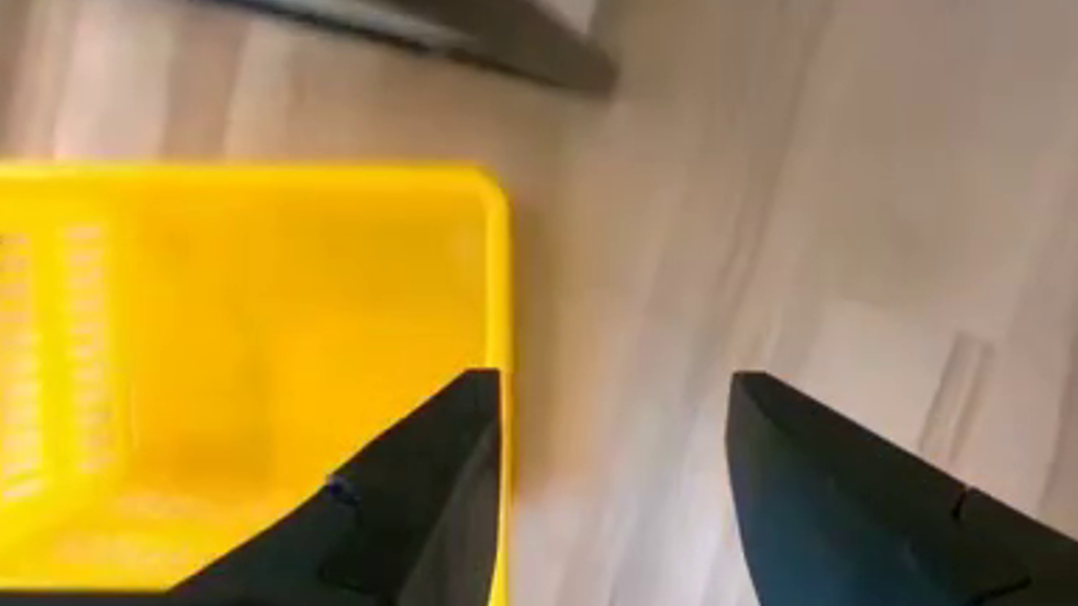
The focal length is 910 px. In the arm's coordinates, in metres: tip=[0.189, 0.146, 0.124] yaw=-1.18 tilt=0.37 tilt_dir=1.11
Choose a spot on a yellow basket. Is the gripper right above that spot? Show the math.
Yellow basket: at (200, 318)
Where the gripper would land: (715, 293)
Gap right in the picture ≈ -0.150 m
Gap up in the picture ≈ -0.011 m
Picture right, in the arm's axes = (cos(yaw), sin(yaw)) = (cos(-1.18), sin(-1.18)) = (0.381, -0.925)
Picture up, in the arm's axes = (-sin(yaw), cos(yaw)) = (0.925, 0.381)
Move = gap right × picture right + gap up × picture up = -0.150 × (0.381, -0.925) + (-0.011) × (0.925, 0.381) = (-0.067, 0.135) m
Goal = tip + move = (0.189, 0.146) + (-0.067, 0.135) = (0.122, 0.281) m
Length of the move = √((-0.067)² + 0.135²) = 0.151 m
Lined up (within 0.02 m)? 0.151 ≥ 0.02, so no
